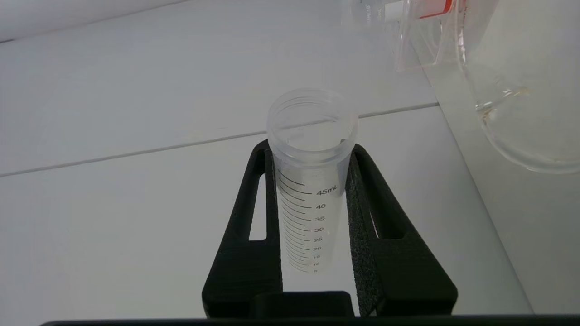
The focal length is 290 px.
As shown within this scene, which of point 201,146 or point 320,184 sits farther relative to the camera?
point 201,146

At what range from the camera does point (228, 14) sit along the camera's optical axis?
0.528 meters

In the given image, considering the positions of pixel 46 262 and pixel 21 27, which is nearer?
pixel 46 262

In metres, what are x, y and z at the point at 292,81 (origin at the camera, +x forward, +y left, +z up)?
(0.442, -0.009, 0.120)

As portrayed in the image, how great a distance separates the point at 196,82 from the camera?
1.545 ft

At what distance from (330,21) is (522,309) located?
452 millimetres

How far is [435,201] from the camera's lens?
0.328 m

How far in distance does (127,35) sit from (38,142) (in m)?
0.243

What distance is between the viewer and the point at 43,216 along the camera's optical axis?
415 mm

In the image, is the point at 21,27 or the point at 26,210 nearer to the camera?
the point at 26,210

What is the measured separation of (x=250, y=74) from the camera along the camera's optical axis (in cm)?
46.1

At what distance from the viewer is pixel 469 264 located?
0.290 m

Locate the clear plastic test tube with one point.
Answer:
(311, 181)

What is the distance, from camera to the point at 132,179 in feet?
1.364

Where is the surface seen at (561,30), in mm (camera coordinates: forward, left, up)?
(199, -187, 89)

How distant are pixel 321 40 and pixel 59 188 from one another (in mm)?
460

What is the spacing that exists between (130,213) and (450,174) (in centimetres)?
41.1

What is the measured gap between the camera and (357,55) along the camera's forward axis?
44.9 centimetres
